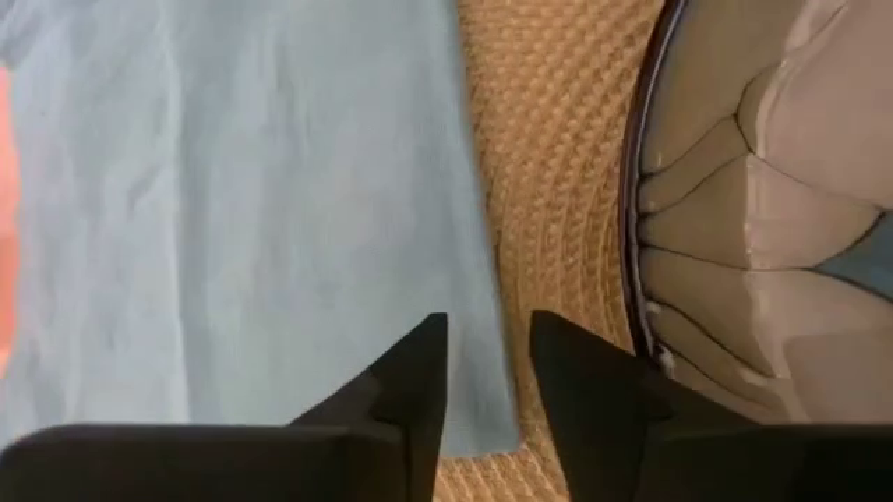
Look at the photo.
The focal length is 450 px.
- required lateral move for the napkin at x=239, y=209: left
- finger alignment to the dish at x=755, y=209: right: 5 cm, up: 3 cm
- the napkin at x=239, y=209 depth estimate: 17 cm
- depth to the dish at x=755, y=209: 9 cm
